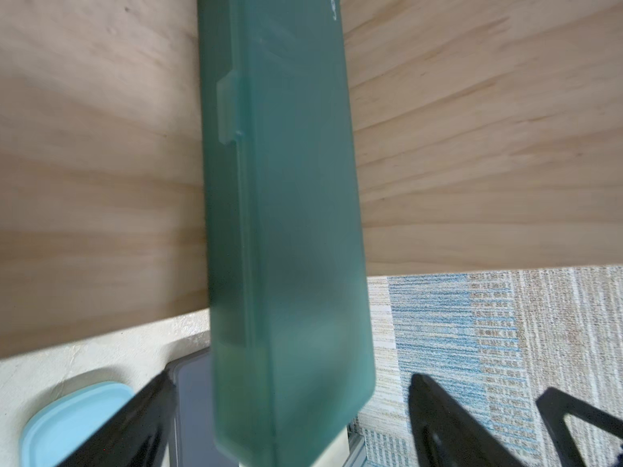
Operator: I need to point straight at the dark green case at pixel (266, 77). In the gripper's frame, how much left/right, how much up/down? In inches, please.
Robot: left: 0.4 and up: 3.6
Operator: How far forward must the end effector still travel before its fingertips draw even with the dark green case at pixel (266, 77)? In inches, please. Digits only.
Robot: 1.4
